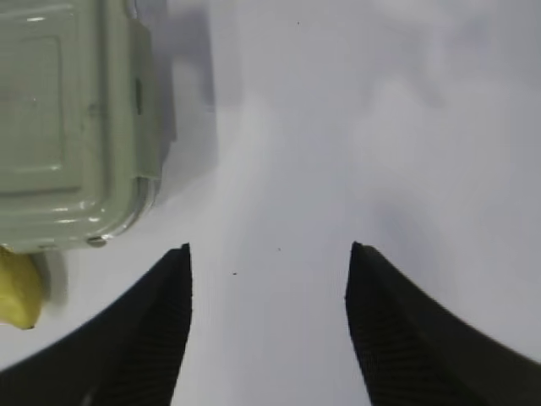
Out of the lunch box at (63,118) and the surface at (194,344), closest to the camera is the lunch box at (63,118).
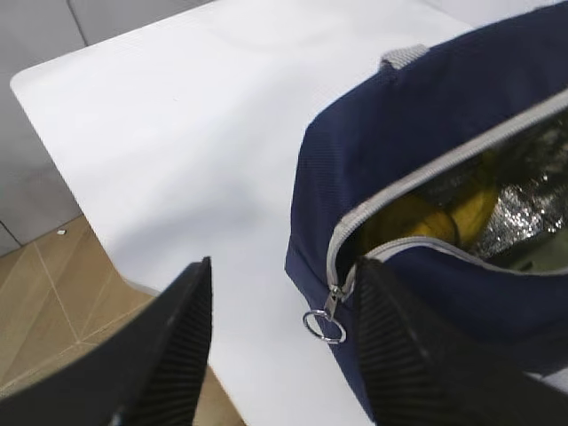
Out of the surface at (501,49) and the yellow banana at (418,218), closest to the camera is the surface at (501,49).
